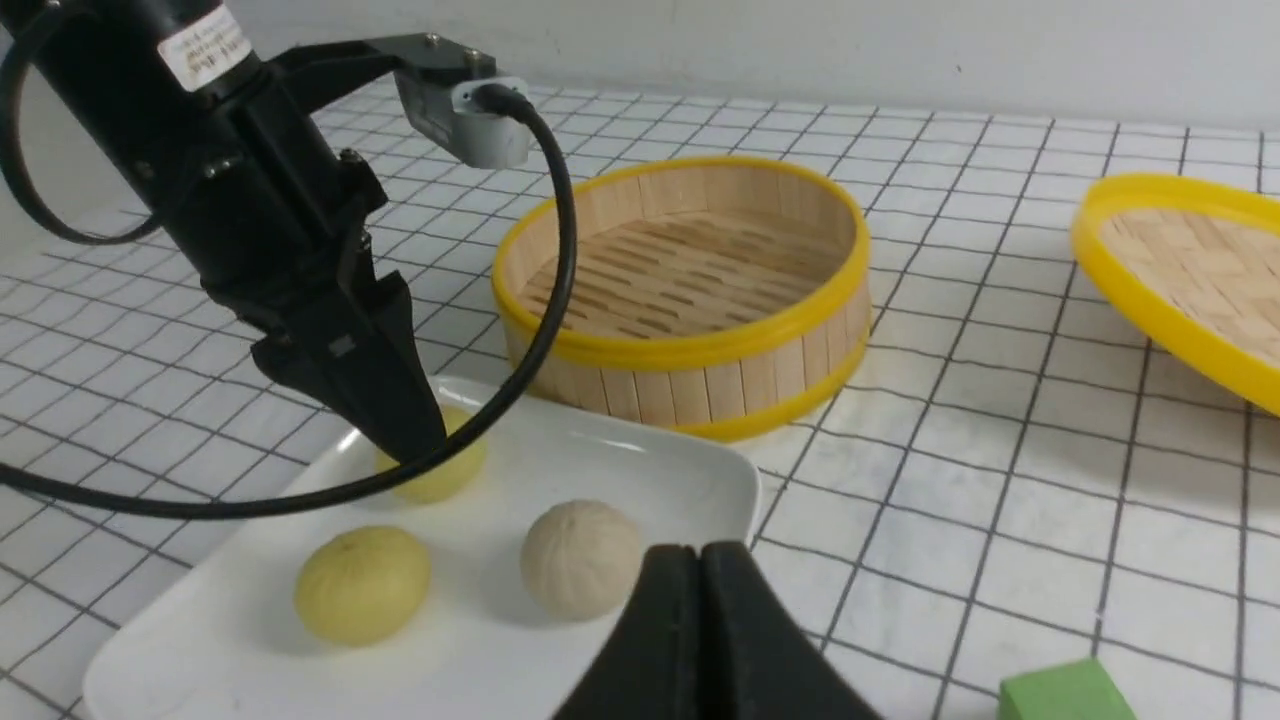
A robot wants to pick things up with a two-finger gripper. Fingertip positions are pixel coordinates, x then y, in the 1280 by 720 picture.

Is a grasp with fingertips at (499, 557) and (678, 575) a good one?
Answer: Yes

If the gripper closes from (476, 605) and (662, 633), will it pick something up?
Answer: No

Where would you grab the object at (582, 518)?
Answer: [[504, 601], [664, 541]]

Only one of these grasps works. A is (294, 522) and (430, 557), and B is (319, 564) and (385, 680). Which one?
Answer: B

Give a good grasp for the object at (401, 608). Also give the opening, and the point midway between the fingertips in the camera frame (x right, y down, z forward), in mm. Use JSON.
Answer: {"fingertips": [[295, 636], [437, 547]], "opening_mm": 70, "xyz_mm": [-131, 96, 411]}

